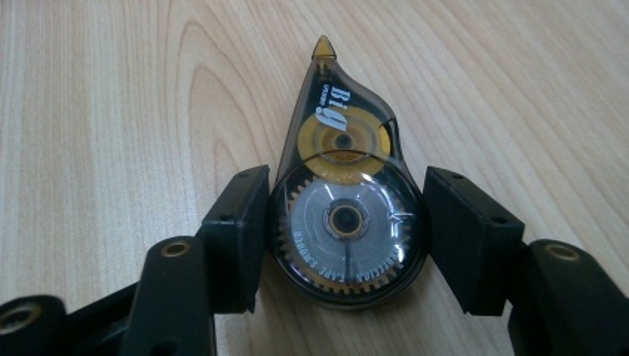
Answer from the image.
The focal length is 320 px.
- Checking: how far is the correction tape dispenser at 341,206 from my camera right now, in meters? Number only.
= 0.083
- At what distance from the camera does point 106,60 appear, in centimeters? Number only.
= 14.0
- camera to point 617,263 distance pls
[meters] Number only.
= 0.106
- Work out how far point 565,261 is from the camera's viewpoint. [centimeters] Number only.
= 6.0
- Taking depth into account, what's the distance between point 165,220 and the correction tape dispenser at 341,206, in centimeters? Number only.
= 6.5
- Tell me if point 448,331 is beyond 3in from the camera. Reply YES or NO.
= YES
